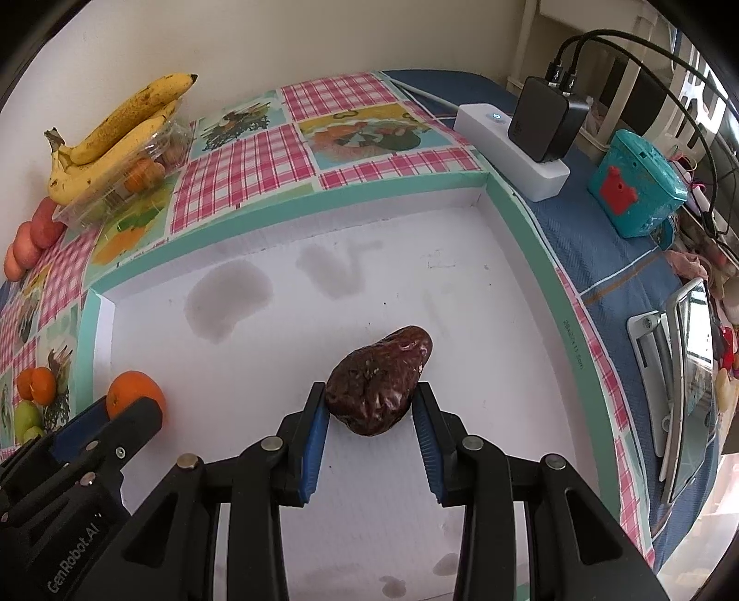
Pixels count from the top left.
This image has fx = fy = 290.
depth diff point (321, 272) - the dark red-brown wrinkled fruit at (381, 379) = 5.1 cm
the power strip at (513, 148) camera range = 17.8 cm
camera proximity point (446, 289) vs point (436, 510) = point (436, 510)
